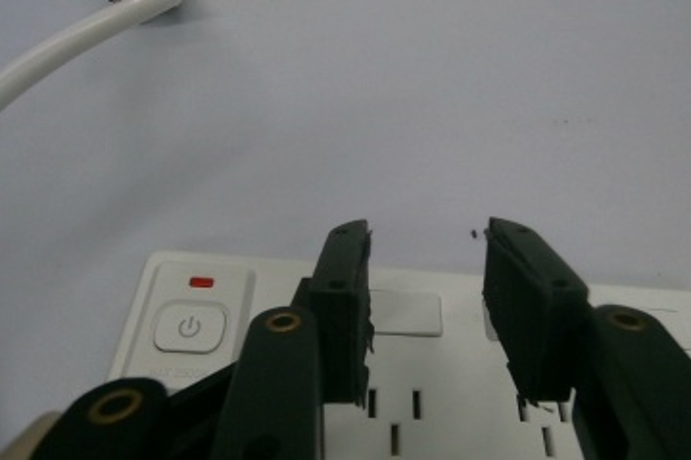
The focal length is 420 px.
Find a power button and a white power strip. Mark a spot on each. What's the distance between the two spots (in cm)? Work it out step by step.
Power button: at (190, 328), depth ≈ 11.5 cm
White power strip: at (444, 414), depth ≈ 11.7 cm
Offset across the image ≈ 7.5 cm
Depth offset = 11.7 - 11.5 = 0.2 cm
Distance = √(offset across the image² + depth offset²) = √(7.5² + 0.2²) = 7.5 cm
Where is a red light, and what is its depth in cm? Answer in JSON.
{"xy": [198, 282], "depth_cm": 12.3}
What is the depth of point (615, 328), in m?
0.07
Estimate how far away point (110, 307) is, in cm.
14.1
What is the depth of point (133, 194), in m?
0.16
